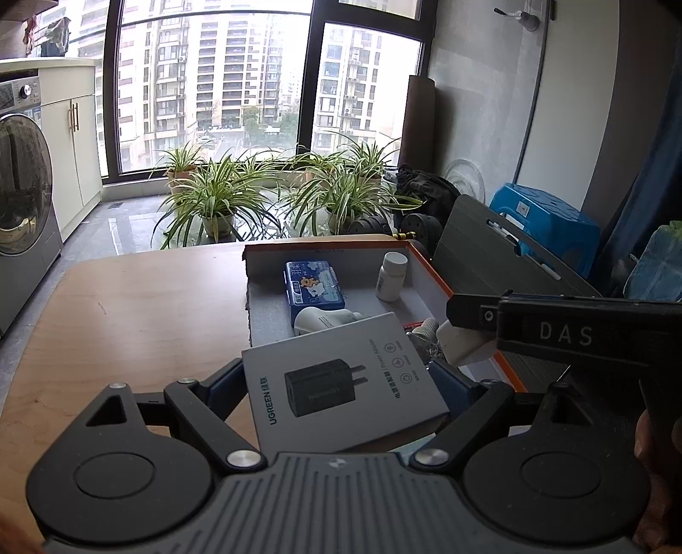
Prompt: how far behind the point at <523, 313>, depth-wise, is the round-cornered wooden table seen at <128, 315>, in centimeters? Answer in JSON.
Response: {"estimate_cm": 23.2}

Prompt: I want to know how far the point at <219, 209> is from the camera. (Unit: centimeters) Answer in JSON.
Response: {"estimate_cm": 111.6}

Prompt: The point at <524, 60> is it farther from camera than the black plug seen at <341, 383>? Answer in JSON.
Response: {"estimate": true}

Prompt: Could you tell me how far apart the round-cornered wooden table seen at <128, 315> and the point at <524, 60> really are, in centimeters? Answer in JSON.
Response: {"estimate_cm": 157.3}

